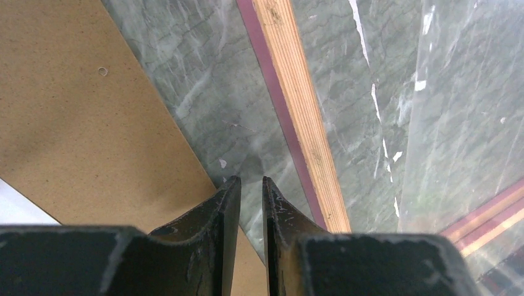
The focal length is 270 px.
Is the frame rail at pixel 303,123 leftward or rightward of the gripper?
Right.
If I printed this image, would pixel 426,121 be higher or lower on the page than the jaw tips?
In the image, pixel 426,121 appears higher than the jaw tips.
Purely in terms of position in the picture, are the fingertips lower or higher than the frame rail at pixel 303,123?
The fingertips are lower in the picture.
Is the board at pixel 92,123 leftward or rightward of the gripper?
Left.
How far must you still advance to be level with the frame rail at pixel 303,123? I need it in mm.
Roughly 12 mm ahead of the tips.
